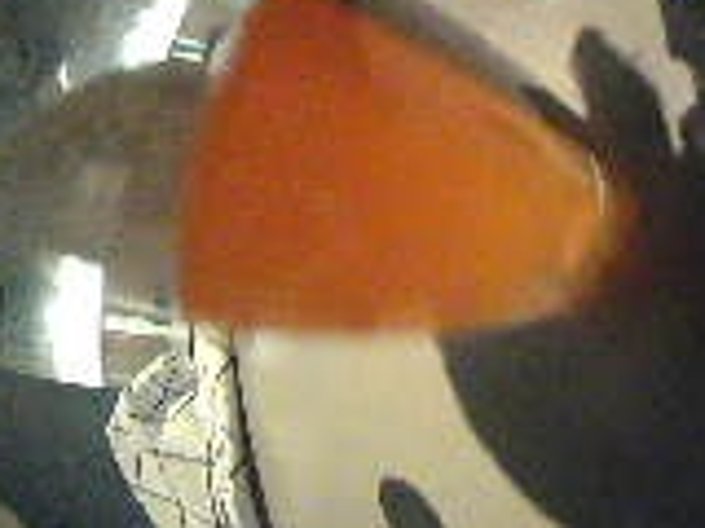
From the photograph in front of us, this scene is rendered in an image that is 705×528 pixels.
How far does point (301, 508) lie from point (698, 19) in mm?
262

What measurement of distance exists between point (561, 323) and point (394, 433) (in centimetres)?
7.1

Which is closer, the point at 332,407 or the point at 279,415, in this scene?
the point at 332,407

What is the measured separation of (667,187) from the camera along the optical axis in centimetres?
4.3

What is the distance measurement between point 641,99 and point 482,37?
0.067m

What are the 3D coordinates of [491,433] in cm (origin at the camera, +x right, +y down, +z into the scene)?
(3.2, 4.4, 7.4)

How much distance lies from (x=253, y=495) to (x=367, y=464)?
169 millimetres

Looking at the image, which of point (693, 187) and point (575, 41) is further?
point (575, 41)

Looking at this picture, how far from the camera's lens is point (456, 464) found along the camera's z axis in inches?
3.25

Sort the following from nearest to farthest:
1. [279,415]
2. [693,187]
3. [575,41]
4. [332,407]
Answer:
[693,187]
[575,41]
[332,407]
[279,415]

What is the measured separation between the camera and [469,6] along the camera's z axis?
0.341ft

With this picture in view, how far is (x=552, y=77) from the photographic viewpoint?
6.9 centimetres

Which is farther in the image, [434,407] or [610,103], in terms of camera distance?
[434,407]

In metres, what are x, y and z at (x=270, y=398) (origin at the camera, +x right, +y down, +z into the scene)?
(-0.055, 0.083, 0.210)

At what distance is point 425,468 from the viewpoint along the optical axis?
9.3 cm

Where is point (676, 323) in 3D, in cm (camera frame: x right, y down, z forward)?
(5.7, 1.3, 4.0)

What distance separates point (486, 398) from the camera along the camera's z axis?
76mm

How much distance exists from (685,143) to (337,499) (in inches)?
7.07

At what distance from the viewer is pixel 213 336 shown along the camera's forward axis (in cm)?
30.1

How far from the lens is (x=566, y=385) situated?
59mm

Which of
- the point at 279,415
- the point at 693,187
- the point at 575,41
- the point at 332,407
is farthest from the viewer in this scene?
the point at 279,415

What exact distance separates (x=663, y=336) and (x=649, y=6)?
8.4cm

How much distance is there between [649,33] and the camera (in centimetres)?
4.5
